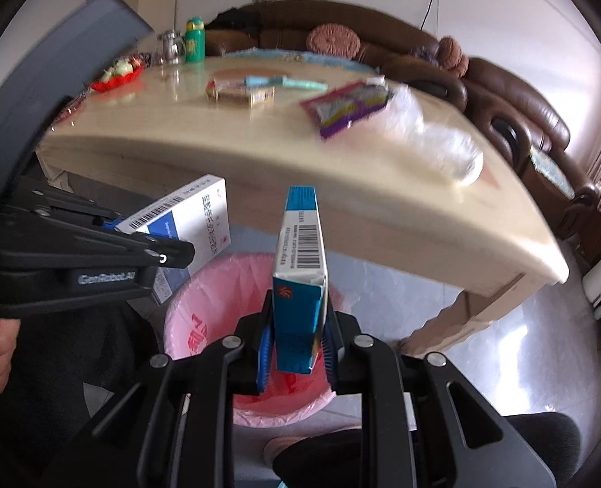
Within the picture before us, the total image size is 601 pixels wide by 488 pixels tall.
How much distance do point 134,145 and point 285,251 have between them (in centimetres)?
27.5

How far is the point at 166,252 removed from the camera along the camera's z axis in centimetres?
11.9

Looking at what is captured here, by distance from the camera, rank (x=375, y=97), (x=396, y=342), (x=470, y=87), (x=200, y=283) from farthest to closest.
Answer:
(x=470, y=87)
(x=396, y=342)
(x=200, y=283)
(x=375, y=97)

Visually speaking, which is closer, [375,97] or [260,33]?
[375,97]

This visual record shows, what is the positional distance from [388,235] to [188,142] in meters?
0.23

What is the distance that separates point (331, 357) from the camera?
0.07m

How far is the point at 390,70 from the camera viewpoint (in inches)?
38.68

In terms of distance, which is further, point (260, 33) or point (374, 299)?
point (260, 33)

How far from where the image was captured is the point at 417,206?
20.1 centimetres

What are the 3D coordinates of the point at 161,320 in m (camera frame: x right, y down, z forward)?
(-0.365, 0.203, 0.536)

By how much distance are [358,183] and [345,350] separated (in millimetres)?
162

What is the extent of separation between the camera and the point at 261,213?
280mm

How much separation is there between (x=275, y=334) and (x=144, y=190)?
33.8 cm

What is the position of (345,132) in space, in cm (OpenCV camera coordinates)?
(5.6, -13.8, 27.1)

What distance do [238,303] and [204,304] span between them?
83 millimetres

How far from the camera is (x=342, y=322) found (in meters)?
0.09

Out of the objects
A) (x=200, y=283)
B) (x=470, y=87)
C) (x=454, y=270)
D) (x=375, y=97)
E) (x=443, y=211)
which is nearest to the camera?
(x=443, y=211)

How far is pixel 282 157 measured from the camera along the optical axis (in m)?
0.21

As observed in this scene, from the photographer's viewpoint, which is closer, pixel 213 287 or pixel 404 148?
pixel 404 148

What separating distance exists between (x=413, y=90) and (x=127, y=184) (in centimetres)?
88.8

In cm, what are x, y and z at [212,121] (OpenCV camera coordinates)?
(-10.9, -15.3, 25.8)

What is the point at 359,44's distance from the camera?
117.6 centimetres

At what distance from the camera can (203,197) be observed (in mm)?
152
